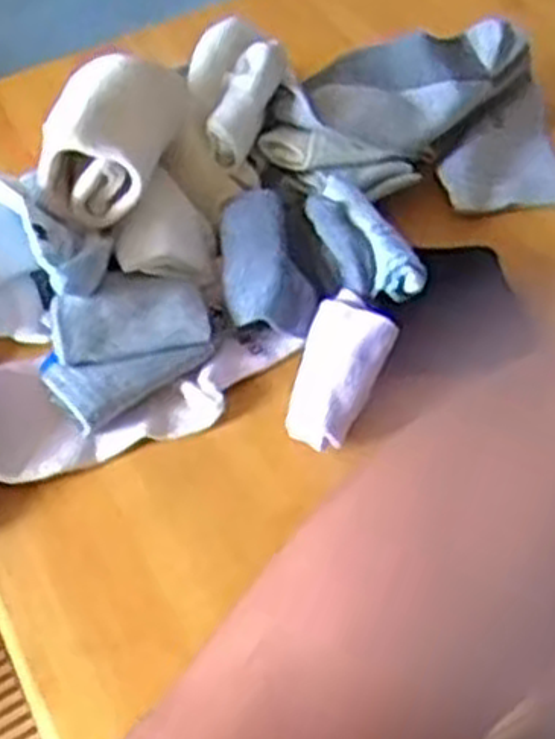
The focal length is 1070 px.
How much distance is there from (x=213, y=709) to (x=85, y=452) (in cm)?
27.5

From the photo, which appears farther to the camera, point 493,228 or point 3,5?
point 3,5

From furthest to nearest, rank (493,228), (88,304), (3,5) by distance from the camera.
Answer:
(3,5) → (493,228) → (88,304)

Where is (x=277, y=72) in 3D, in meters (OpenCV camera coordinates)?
(0.000, -0.175, 0.622)

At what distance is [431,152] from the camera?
0.663m

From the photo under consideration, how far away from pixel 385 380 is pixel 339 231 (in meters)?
0.083

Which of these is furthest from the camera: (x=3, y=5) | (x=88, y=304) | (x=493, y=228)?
(x=3, y=5)

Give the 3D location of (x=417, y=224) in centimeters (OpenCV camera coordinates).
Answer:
(8.0, -8.4, 61.0)

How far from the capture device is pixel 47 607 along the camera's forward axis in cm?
49.8

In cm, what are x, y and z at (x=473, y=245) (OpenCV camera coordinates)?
(11.0, -7.0, 59.9)

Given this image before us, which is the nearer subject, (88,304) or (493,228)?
(88,304)

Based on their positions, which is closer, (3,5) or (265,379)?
(265,379)

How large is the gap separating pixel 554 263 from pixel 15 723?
374 millimetres

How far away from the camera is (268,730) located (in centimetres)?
29.2

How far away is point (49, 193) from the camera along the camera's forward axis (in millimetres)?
563

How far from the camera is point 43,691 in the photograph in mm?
477

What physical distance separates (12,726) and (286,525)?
0.159 meters

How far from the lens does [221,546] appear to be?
1.688 ft

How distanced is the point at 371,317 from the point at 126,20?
0.661 meters

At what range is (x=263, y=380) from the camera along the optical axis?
57.5 centimetres

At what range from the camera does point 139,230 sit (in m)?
0.588

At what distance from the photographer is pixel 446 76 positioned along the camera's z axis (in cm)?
64.8

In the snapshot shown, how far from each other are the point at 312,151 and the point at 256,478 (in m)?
0.198
